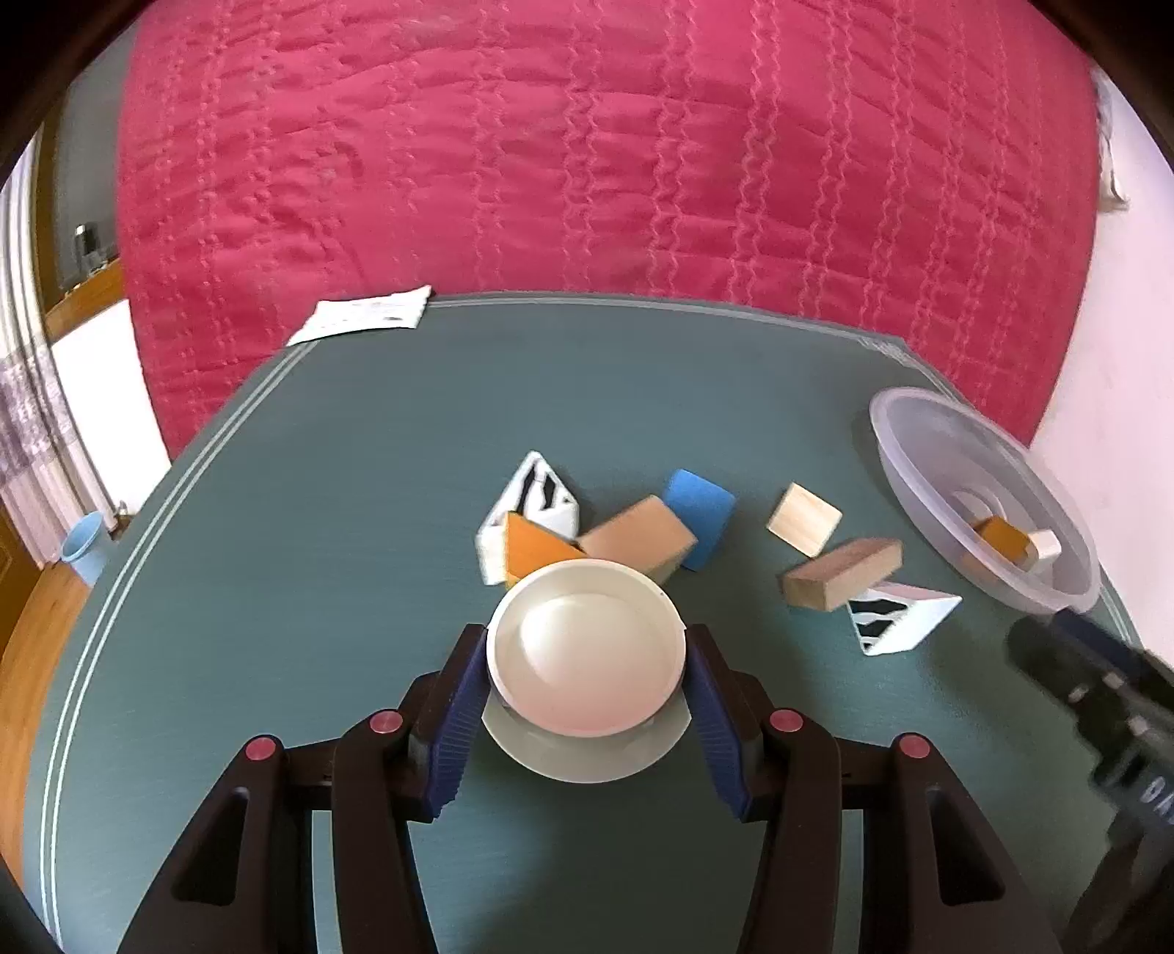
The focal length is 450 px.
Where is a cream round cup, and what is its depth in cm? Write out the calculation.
Location: (585, 641)
Edge pixels: (487, 648), (684, 648)
Apparent size = 684 - 487 = 197 px
Physical size ~ 4.8 cm
Distance from the camera = focal length * physical size / apparent size = 450 * 4.8 / 197 = 11.0 cm
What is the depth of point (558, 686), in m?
0.10
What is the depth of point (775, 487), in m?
0.24
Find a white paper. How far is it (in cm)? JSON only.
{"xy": [401, 310], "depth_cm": 41.5}
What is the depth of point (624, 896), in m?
0.10
